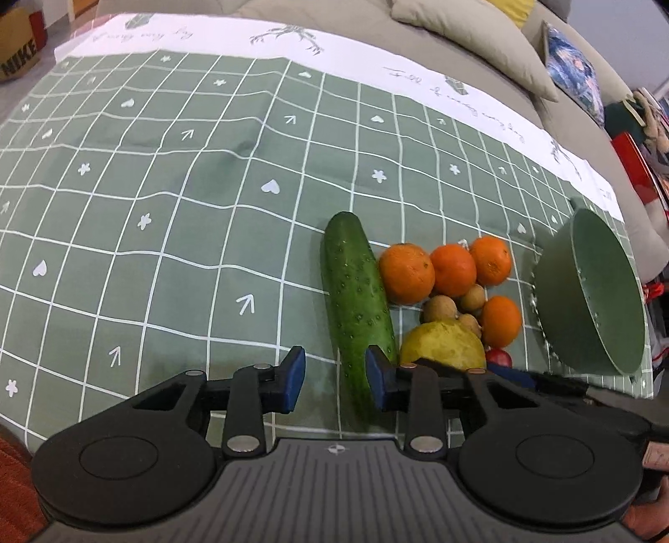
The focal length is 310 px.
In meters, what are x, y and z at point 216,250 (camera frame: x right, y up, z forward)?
(-0.084, 0.020, 0.209)

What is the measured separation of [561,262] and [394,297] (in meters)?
0.172

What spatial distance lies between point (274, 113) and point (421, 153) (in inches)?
6.44

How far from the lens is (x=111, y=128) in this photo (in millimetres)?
224

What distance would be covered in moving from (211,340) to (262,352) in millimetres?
35

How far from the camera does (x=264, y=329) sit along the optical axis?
0.201 meters

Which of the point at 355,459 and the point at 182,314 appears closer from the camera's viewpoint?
the point at 355,459

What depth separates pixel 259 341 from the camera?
19.7 cm

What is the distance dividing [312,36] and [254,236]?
38.0cm

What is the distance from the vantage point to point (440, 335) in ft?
0.615

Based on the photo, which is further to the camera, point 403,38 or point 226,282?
point 403,38

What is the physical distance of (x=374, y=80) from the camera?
36.1 cm

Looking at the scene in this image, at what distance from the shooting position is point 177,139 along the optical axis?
0.779ft

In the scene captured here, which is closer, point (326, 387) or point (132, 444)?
point (132, 444)

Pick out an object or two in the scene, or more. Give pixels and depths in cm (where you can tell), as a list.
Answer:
- colander (586, 293)
- cucumber (360, 301): 19.6 cm

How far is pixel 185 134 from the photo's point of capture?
0.791 feet

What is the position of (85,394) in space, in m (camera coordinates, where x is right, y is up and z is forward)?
(-0.168, -0.078, 0.148)

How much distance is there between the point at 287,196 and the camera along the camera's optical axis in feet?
0.797
